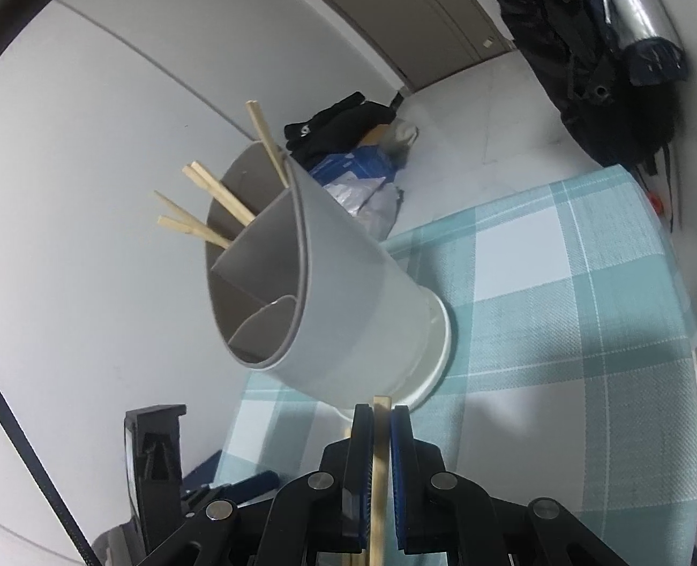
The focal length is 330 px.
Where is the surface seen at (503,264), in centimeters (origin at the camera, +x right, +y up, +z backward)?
(11.4, 1.6, -22.7)

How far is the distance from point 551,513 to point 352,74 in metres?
2.393

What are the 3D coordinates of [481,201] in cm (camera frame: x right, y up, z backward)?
(40.9, 26.8, -95.8)

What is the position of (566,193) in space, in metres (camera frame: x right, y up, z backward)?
(0.171, 0.079, -0.218)

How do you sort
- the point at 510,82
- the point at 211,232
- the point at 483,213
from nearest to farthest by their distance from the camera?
1. the point at 211,232
2. the point at 483,213
3. the point at 510,82

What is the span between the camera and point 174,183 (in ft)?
3.467

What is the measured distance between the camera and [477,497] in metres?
0.062

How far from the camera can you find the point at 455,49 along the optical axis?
183.8 centimetres

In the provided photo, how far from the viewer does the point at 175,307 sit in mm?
1006

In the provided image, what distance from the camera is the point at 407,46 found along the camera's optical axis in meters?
1.948

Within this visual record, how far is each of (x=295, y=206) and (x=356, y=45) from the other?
100.79 inches

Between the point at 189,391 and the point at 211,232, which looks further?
the point at 189,391

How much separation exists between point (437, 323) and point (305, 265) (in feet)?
0.344

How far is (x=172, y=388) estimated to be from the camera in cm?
93.9

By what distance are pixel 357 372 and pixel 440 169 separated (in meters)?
1.252

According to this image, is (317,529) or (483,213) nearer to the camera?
(317,529)

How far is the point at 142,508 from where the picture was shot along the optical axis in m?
0.112

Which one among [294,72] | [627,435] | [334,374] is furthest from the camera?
[294,72]

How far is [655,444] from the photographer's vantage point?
88 mm

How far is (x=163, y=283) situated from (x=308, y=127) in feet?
2.718

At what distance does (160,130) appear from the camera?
3.377 feet

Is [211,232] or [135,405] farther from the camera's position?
[135,405]

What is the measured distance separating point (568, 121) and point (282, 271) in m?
0.418
